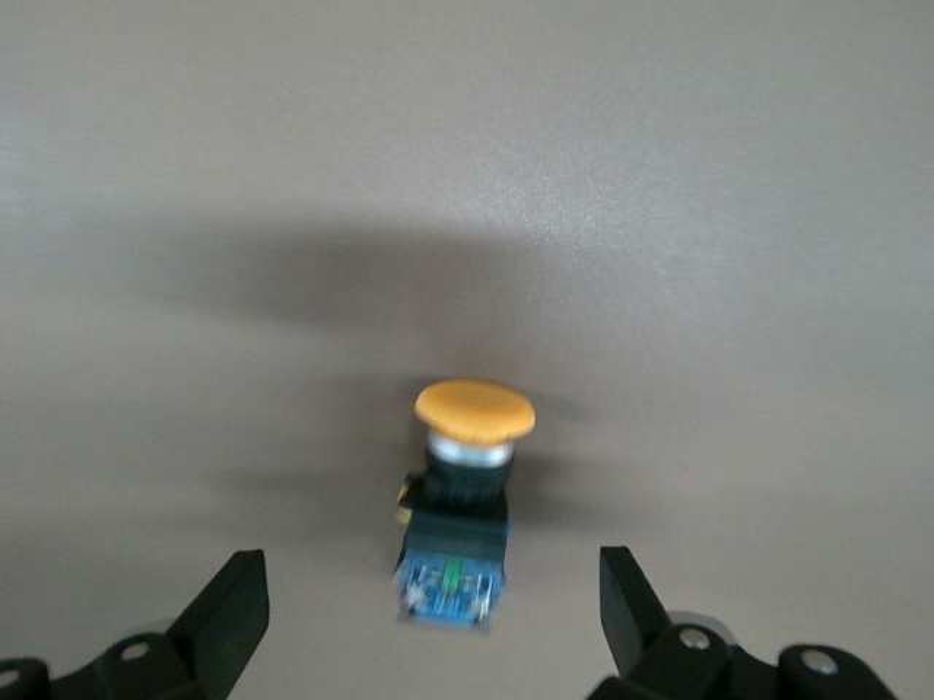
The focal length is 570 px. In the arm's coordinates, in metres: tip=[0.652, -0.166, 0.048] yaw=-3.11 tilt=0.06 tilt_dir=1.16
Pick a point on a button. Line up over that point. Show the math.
Button: pixel (463, 503)
Going straight down, the gripper lands at: (439, 520)
Offset right in the image ~ 0.008 m
Offset up in the image ~ 0.004 m
Image right, in the arm's axes = (cos(yaw), sin(yaw)) = (cos(-3.11), sin(-3.11)) = (-1.000, -0.032)
Image up, in the arm's axes = (-sin(yaw), cos(yaw)) = (0.032, -1.000)
Move = offset right * image right + offset up * image up = 0.008 * (-1.000, -0.032) + 0.004 * (0.032, -1.000) = (-0.008, -0.004) m
Target = tip + move = (0.652, -0.166) + (-0.008, -0.004) = (0.644, -0.170) m
Length of the move = sqrt((-0.008)**2 + (-0.004)**2) = 0.009 m
Lined up before moving (within 0.02 m)? 0.009 < 0.02, so yes
